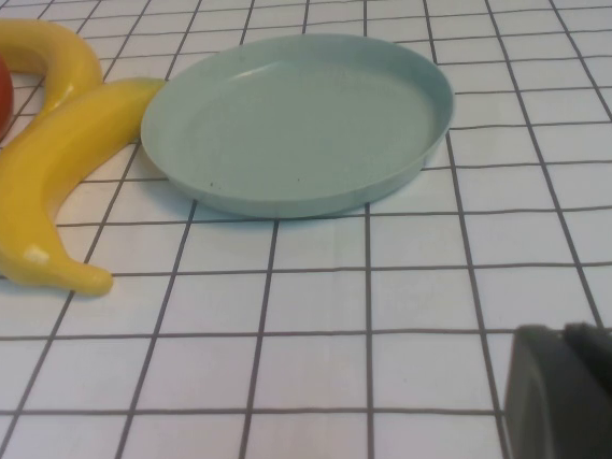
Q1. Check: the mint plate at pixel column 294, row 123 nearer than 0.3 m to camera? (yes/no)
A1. no

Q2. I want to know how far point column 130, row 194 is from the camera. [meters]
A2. about 0.372 m

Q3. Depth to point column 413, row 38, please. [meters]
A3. about 0.495 m

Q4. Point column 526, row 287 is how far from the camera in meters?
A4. about 0.299 m

